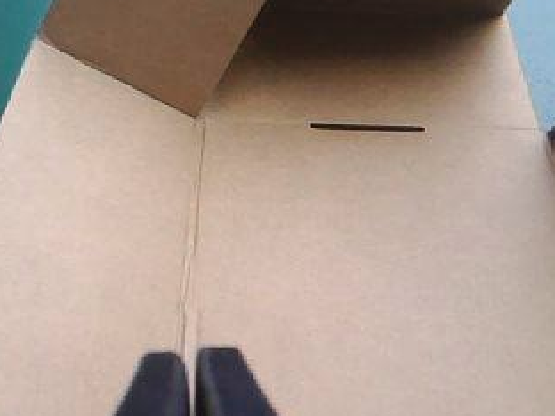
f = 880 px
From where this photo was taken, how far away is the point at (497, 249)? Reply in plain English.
Somewhere near 12.8 inches.

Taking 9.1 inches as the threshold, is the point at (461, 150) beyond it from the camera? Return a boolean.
true

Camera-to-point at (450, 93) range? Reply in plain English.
It's about 15.3 inches away.

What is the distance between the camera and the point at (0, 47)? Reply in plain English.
That's 20.9 inches.

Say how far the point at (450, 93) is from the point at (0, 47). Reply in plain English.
~11.4 inches

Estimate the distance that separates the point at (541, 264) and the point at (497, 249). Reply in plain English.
~0.6 inches

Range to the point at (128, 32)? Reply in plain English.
That's 13.6 inches.

